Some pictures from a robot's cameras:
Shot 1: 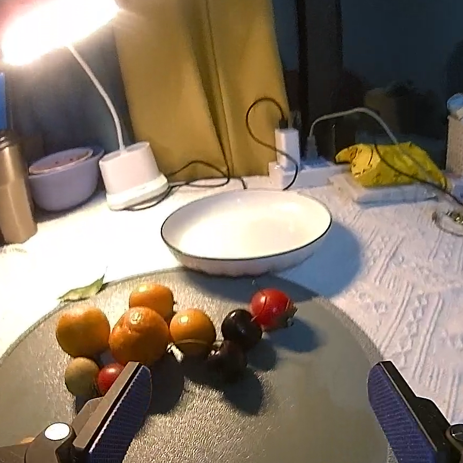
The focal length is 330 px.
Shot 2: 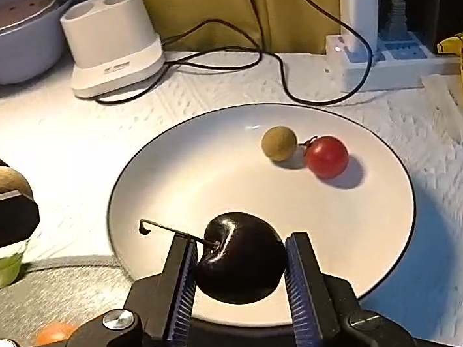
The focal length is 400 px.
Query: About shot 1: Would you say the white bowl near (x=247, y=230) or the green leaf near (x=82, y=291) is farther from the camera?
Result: The white bowl.
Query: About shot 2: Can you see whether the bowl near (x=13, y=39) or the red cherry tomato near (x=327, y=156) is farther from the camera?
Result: The bowl.
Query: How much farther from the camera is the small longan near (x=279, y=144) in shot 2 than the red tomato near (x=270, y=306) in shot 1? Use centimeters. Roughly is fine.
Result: 4 centimeters.
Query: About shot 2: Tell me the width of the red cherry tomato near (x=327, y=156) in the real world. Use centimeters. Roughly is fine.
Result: 3 centimeters.
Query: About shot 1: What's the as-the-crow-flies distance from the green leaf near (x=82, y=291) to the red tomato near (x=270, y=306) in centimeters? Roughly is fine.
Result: 20 centimeters.
